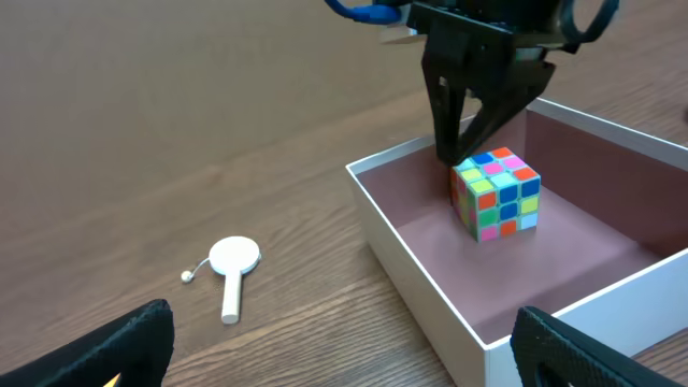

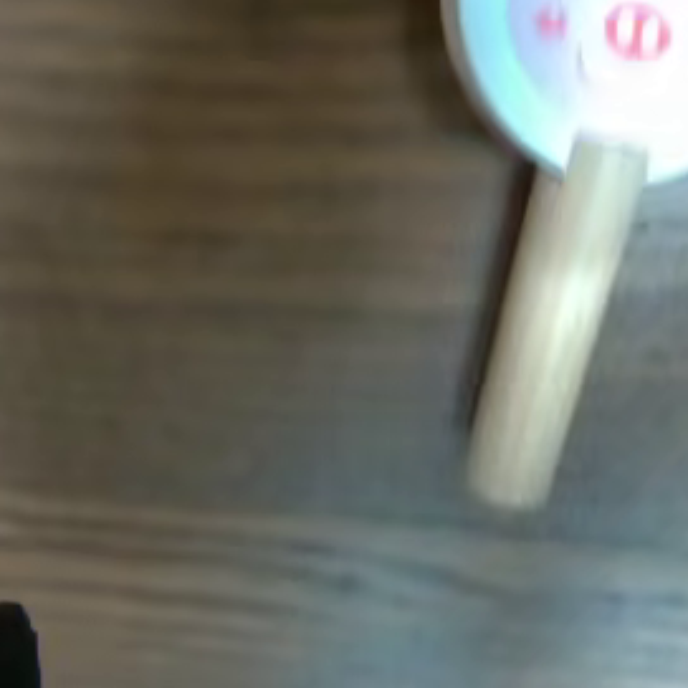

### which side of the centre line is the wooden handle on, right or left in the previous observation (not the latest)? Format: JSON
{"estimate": "left"}

